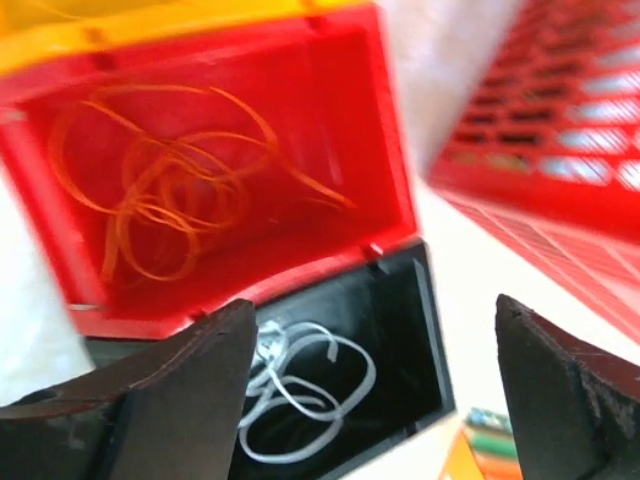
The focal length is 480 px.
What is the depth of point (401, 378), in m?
0.322
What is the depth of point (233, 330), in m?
0.125
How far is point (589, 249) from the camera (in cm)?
22.3
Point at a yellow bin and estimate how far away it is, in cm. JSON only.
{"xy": [43, 7], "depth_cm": 22.8}
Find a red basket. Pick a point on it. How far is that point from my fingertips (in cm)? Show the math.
Where the fingertips would meet: at (372, 309), depth ~ 14.9 cm
Red basket: at (327, 203), depth ~ 30.9 cm
Ahead = object depth - fingertip depth = 30.9 - 14.9 = 16.0 cm
Right of the fingertips ~ -2.8 cm
Down from the fingertips ~ -4.8 cm
Straight-line distance = sqrt(ahead**2 + right**2 + down**2) = sqrt(16.0**2 + (-2.8)**2 + (-4.8)**2) = 16.9 cm
